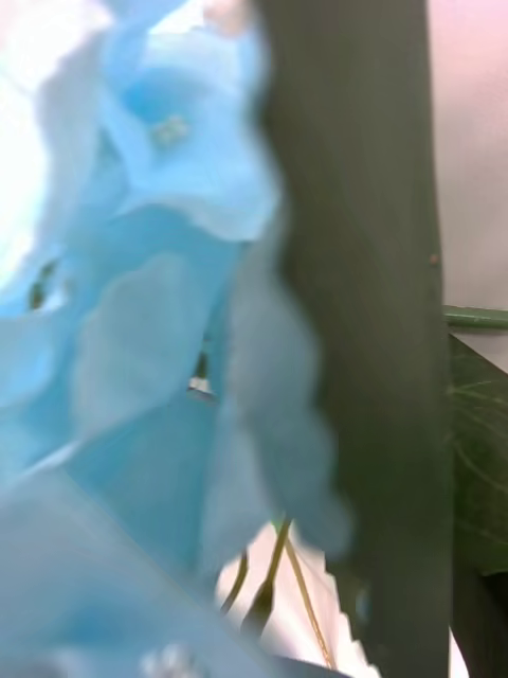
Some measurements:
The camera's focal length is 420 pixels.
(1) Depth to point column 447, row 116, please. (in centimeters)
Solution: Approximately 10.1cm
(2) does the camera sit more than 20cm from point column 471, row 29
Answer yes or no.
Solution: No
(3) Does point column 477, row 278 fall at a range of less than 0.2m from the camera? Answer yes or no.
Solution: Yes
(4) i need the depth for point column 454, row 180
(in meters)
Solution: Approximately 0.106m
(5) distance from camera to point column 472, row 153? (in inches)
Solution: Approximately 4.0in
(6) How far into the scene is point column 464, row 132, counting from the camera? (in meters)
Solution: Approximately 0.101m
